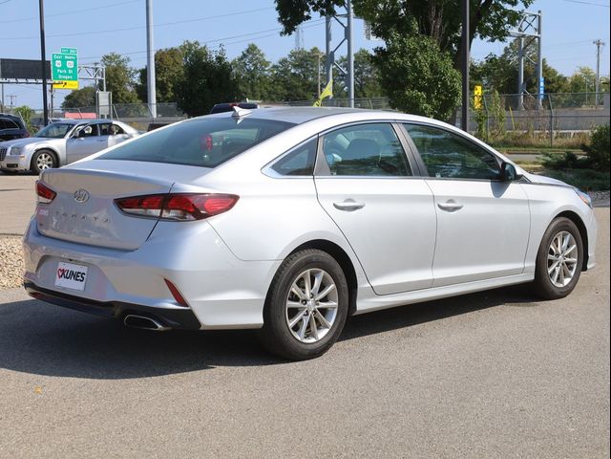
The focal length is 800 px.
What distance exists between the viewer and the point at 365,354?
553 cm

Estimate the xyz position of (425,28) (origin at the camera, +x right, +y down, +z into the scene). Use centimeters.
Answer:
(378, -634, 2534)

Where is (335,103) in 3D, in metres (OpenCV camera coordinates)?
(1.54, -6.42, 41.12)

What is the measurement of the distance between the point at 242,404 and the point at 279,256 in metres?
0.99

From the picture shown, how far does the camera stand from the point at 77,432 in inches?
161

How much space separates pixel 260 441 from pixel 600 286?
4.49 metres

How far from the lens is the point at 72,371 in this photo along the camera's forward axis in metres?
5.05

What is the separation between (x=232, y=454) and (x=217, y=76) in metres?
27.9

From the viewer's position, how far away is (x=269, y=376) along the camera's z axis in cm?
500

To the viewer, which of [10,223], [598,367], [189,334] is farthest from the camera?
[10,223]

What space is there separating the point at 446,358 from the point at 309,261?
1.14m

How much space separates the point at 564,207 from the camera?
7.02m

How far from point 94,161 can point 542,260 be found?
149 inches

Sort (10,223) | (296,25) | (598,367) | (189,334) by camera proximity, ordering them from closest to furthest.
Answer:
(598,367) < (189,334) < (10,223) < (296,25)

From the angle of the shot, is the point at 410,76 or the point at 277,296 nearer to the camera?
the point at 277,296

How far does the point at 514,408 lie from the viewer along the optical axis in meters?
4.42

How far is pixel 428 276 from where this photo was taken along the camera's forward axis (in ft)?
19.6

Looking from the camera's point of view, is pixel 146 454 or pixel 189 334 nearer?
pixel 146 454

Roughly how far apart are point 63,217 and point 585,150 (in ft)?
41.9

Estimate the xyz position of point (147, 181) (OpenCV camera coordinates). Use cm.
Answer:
(-97, -29, 491)

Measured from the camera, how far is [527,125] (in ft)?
112

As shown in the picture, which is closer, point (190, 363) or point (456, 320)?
point (190, 363)

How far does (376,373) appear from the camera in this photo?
509 centimetres
